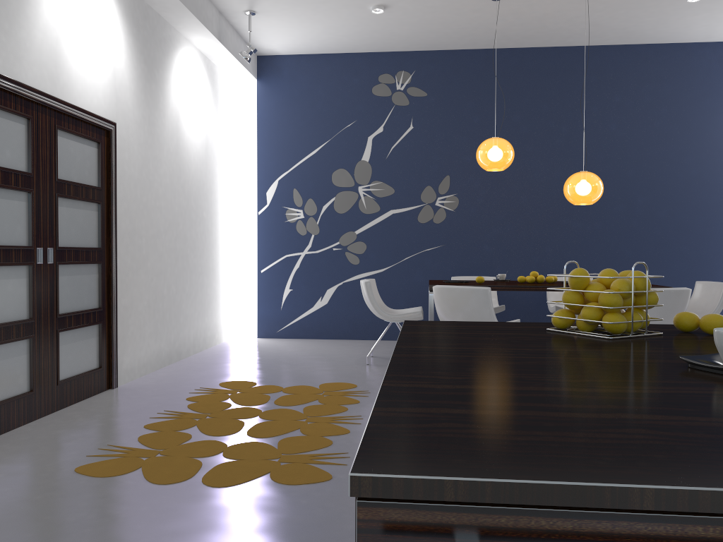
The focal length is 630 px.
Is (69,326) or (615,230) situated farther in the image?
(615,230)

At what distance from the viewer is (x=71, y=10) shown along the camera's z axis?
4246mm

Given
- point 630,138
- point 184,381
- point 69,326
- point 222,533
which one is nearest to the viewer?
point 222,533

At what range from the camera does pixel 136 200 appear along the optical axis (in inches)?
205

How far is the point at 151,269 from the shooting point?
5500 mm

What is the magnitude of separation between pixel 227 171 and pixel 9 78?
399 centimetres

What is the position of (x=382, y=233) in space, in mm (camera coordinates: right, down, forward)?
(253, -451, 7619)

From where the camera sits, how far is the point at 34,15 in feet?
12.6

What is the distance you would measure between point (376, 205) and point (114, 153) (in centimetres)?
350

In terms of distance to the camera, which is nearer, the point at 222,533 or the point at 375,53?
the point at 222,533

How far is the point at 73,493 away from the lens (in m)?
2.72

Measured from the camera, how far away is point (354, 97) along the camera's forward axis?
25.0 feet

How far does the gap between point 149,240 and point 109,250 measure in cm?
66

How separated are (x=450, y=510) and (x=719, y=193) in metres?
7.88

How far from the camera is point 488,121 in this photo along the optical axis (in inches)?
293

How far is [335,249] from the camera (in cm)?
768

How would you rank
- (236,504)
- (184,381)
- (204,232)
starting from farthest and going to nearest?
(204,232) > (184,381) > (236,504)

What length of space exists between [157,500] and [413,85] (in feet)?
19.8

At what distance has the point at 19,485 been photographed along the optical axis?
281 centimetres

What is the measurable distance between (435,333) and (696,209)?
687 cm

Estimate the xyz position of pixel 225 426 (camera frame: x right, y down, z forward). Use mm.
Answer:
(-820, 940, 3779)

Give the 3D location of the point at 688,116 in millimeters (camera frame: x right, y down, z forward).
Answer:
(3762, -1785, 7212)
